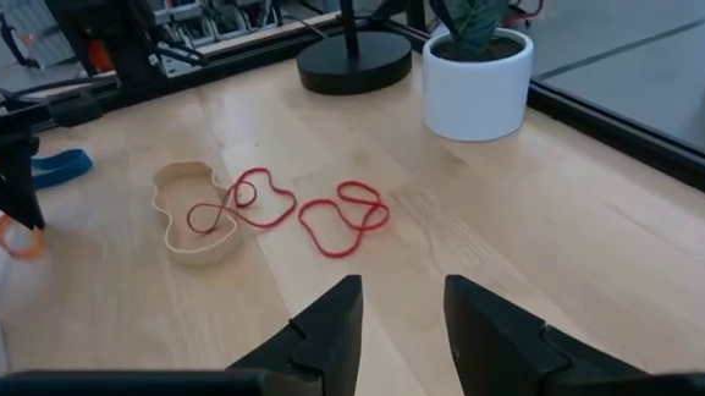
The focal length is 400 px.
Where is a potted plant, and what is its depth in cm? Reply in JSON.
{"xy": [479, 55], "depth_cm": 35.5}
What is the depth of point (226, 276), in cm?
28.2
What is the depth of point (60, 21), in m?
0.46
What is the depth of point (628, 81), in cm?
212.9
